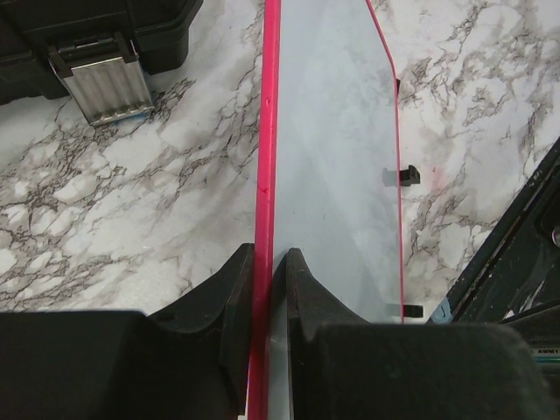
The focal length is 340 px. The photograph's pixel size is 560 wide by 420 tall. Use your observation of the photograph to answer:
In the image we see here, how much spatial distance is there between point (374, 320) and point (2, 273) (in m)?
0.328

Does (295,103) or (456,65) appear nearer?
(295,103)

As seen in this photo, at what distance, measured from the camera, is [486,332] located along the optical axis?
3.3 cm

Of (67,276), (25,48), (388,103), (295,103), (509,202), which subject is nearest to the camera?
(295,103)

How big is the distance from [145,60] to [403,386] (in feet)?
1.234

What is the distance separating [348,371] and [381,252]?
0.273 meters

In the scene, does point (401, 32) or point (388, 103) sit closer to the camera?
point (388, 103)

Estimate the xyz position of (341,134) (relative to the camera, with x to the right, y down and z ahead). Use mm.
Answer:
(38, -52, 222)

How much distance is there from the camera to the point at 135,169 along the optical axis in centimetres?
34.6

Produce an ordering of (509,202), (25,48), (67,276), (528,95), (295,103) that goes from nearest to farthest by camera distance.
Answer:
(295,103), (25,48), (67,276), (509,202), (528,95)

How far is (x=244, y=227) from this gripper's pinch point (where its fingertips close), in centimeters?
21.3

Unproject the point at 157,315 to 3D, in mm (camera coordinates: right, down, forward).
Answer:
(-28, 22, 76)

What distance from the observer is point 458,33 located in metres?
0.467

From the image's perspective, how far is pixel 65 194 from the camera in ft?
1.076

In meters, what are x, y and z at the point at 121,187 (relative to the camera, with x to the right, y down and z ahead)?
(-0.161, -0.027, 0.340)

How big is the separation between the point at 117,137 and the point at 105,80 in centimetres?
6.3

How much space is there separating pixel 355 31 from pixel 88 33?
204mm

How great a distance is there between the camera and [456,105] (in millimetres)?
446

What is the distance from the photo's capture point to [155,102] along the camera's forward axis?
0.361 m

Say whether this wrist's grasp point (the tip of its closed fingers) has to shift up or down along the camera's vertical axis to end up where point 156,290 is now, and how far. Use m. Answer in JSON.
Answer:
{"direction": "down", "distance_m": 0.055}

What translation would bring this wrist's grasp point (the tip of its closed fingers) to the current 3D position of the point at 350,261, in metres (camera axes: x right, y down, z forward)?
(0.050, 0.011, 0.070)

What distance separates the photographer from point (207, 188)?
358 millimetres

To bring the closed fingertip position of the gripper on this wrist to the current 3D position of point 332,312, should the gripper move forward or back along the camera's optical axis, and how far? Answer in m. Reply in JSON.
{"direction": "back", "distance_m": 0.069}

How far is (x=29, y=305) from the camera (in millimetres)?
307

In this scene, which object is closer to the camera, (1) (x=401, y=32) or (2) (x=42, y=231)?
(2) (x=42, y=231)

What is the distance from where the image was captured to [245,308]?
103mm
